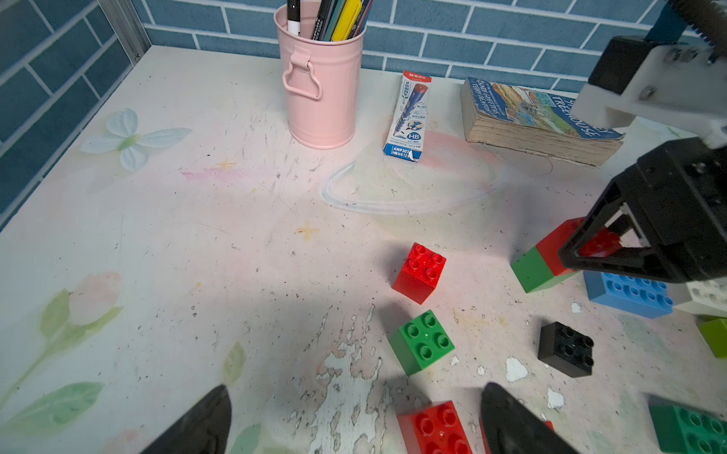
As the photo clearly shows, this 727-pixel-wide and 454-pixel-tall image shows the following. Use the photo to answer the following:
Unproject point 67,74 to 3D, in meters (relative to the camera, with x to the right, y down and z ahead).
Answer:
(-0.408, -0.225, 0.363)

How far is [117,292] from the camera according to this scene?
23.2cm

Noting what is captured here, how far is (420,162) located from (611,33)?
0.44 m

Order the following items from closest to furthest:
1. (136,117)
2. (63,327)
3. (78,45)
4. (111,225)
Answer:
(63,327) → (111,225) → (136,117) → (78,45)

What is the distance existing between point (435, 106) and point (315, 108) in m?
0.22

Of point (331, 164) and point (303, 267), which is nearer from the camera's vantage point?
point (303, 267)

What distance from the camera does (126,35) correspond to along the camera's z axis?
1.437 feet

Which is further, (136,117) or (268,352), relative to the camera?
(136,117)

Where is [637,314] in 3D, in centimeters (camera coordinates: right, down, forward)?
(29.1, 6.9, 26.3)

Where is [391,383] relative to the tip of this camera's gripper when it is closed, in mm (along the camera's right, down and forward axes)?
(30, 59, 118)

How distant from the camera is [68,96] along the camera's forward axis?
366mm

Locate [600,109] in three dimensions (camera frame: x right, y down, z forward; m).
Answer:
(0.159, -0.081, 0.166)

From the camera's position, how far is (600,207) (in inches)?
7.08

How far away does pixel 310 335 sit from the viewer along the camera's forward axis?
0.23 meters

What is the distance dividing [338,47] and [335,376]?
288mm

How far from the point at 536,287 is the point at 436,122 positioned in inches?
10.54

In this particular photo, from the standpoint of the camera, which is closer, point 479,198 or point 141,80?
point 479,198

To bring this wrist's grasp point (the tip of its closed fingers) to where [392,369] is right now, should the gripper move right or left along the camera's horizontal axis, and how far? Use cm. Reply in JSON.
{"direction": "right", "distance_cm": 3.2}

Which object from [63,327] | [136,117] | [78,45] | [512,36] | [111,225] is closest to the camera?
[63,327]

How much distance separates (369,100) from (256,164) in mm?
210

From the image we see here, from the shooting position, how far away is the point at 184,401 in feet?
0.64

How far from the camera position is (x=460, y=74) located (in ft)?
1.64

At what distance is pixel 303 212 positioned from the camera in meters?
0.29

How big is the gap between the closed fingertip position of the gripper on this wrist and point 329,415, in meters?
0.13

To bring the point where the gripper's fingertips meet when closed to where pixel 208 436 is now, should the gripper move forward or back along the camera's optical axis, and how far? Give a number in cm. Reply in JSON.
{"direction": "back", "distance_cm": 1.8}

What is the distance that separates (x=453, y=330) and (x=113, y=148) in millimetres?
443

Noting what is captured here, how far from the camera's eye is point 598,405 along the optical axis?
0.716 feet
